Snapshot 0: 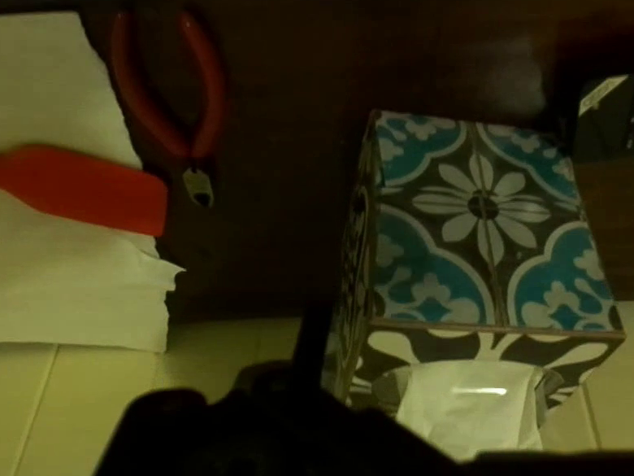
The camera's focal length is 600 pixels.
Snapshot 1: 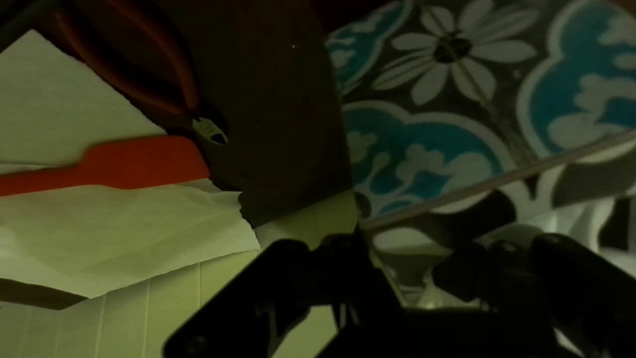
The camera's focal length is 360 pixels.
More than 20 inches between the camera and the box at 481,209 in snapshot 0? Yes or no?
no
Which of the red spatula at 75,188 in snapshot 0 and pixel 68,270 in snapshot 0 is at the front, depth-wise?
the red spatula at 75,188 in snapshot 0
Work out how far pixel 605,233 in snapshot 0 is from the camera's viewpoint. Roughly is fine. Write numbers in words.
fifteen inches
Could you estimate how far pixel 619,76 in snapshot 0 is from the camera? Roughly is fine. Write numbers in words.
ten inches
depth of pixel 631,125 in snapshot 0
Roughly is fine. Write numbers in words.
eleven inches
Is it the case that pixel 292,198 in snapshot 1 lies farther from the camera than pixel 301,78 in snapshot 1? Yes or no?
yes
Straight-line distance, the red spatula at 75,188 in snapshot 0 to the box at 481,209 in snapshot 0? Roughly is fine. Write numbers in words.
nine inches
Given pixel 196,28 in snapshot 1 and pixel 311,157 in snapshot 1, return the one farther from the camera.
pixel 311,157 in snapshot 1
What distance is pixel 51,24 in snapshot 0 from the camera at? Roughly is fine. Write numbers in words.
eleven inches
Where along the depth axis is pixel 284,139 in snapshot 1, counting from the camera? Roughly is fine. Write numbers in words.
twelve inches
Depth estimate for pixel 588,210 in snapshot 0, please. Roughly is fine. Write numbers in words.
fourteen inches
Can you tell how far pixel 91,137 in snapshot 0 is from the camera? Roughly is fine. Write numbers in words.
thirteen inches
